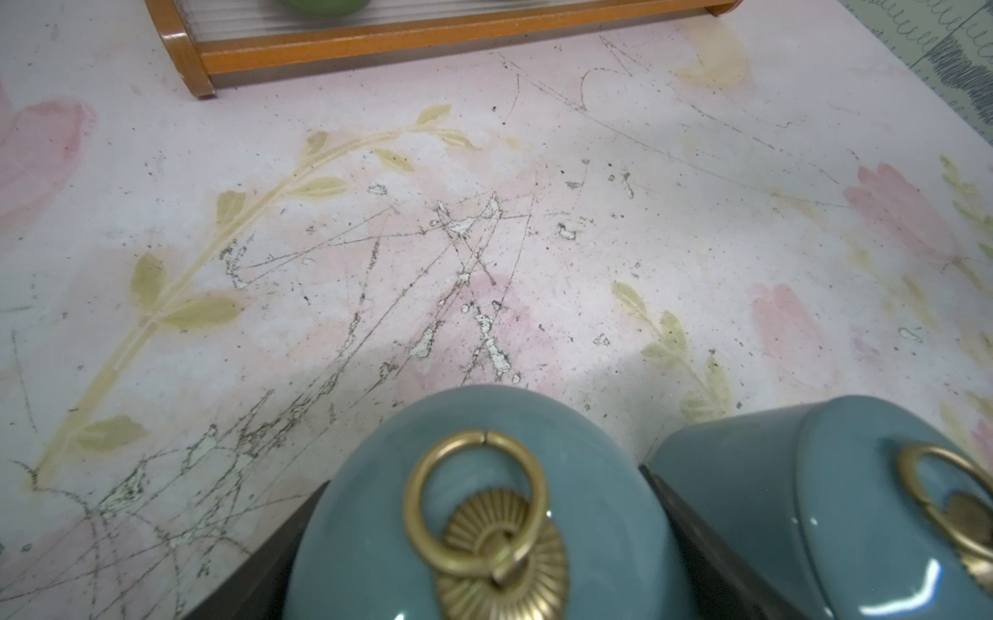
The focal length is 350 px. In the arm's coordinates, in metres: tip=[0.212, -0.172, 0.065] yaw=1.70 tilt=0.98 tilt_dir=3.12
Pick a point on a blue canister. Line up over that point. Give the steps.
Blue canister: at (425, 541)
Going straight down, the gripper lands at: (489, 498)
Error right in the picture ≈ -0.019 m
Error up in the picture ≈ -0.006 m
Picture right, in the arm's axes = (cos(yaw), sin(yaw)) = (cos(1.70), sin(1.70)) = (-0.129, 0.992)
Picture up, in the arm's axes = (-sin(yaw), cos(yaw)) = (-0.992, -0.129)
Move = error right · picture right + error up · picture up = -0.019 · (-0.129, 0.992) + (-0.006) · (-0.992, -0.129) = (0.008, -0.018) m
New position = tip + move = (0.212, -0.172) + (0.008, -0.018) = (0.220, -0.190) m
Distance to move = √(0.008² + (-0.018)²) = 0.01970 m
Lined up to begin with (within 0.02 m)? 0.01970 < 0.02, so yes
